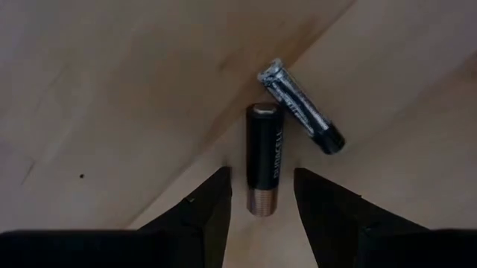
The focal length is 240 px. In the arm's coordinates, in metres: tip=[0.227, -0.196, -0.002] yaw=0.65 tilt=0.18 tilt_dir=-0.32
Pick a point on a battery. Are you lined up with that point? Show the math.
Battery: at (264, 112)
Where the gripper would land: (262, 178)
Offset right in the image: about -0.001 m
Offset up in the image: about 0.035 m
Image right, in the arm's axes = (cos(yaw), sin(yaw)) = (cos(0.65), sin(0.65)) = (0.796, 0.605)
Image up, in the arm's axes = (-sin(yaw), cos(yaw)) = (-0.605, 0.796)
Move = offset right * image right + offset up * image up = -0.001 * (0.796, 0.605) + 0.035 * (-0.605, 0.796) = (-0.022, 0.027) m
Goal = tip + move = (0.227, -0.196) + (-0.022, 0.027) = (0.205, -0.169) m
Distance to move = sqrt((-0.022)^2 + 0.027^2) = 0.035 m
Lined up (within 0.02 m)? 0.035 >= 0.02, so no
